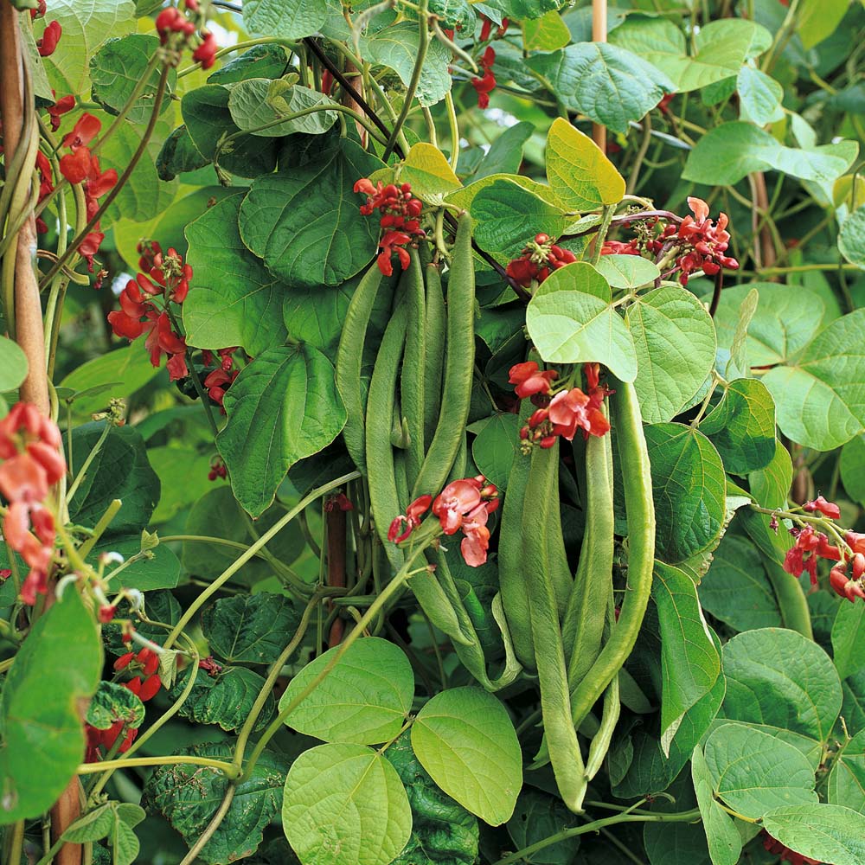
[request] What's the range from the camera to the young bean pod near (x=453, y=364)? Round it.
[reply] The depth is 0.88 m.
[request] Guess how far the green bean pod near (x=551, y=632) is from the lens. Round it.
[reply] Depth: 0.85 m.
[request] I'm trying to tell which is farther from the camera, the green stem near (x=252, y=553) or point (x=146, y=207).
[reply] Point (x=146, y=207), by depth.
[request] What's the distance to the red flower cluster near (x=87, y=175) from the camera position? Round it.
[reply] 0.88 m, roughly.
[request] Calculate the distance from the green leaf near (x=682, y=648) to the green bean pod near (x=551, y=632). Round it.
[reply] About 0.09 m.
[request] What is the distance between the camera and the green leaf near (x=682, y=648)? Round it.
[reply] Somewhere near 0.86 m.
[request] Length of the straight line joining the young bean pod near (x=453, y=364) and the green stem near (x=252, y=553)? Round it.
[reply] Just about 0.18 m.
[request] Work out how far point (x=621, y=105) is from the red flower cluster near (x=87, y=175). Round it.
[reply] ~0.43 m
